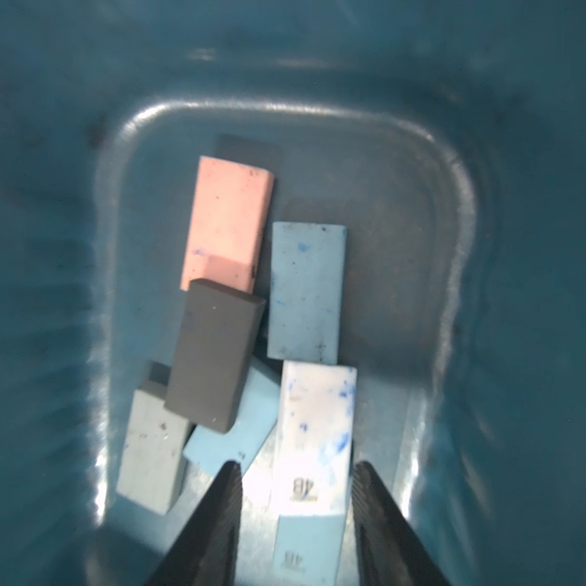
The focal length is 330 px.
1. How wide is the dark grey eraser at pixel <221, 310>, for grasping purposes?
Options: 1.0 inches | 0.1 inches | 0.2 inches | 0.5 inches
1.0 inches
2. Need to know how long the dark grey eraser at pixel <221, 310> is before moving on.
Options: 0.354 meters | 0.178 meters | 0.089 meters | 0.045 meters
0.045 meters
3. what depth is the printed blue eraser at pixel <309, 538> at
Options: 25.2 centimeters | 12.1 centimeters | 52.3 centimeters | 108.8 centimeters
12.1 centimeters
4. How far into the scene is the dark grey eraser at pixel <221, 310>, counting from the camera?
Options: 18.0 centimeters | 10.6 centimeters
10.6 centimeters
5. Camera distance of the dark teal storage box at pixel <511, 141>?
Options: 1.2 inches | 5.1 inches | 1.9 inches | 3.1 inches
3.1 inches
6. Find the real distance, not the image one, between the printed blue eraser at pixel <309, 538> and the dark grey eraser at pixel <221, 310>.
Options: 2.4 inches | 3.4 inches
3.4 inches
